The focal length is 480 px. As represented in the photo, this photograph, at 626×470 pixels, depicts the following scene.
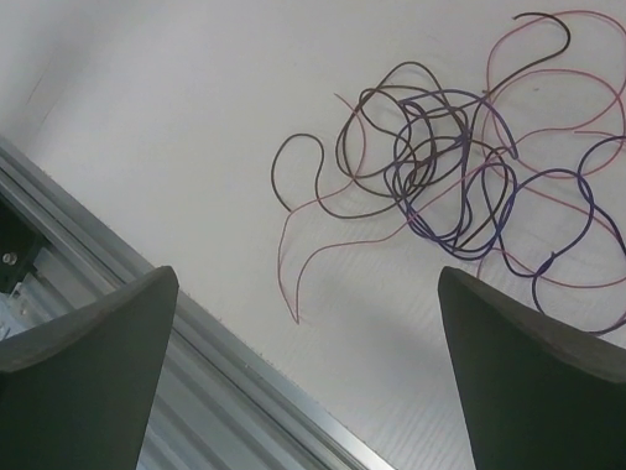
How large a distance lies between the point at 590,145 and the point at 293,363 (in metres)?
0.24

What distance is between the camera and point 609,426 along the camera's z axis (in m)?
0.07

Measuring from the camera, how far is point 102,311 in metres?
0.10

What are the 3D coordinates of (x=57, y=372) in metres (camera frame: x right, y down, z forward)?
(-0.043, 0.023, 0.081)

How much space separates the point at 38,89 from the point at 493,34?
0.47m

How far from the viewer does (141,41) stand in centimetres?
47.2

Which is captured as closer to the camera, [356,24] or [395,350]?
[395,350]

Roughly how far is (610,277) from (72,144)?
0.48m

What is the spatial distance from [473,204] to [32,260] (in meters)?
0.41

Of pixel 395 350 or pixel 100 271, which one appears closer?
pixel 395 350

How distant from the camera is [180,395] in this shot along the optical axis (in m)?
0.38

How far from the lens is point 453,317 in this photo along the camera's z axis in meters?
0.14

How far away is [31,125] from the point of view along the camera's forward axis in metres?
0.52

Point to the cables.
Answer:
(468, 172)

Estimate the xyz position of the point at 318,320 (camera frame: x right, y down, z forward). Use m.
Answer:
(0.004, 0.061, 0.347)

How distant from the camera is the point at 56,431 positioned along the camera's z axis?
3.18 inches

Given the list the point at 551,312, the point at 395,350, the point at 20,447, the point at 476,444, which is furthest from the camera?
the point at 395,350

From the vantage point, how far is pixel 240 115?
0.41m
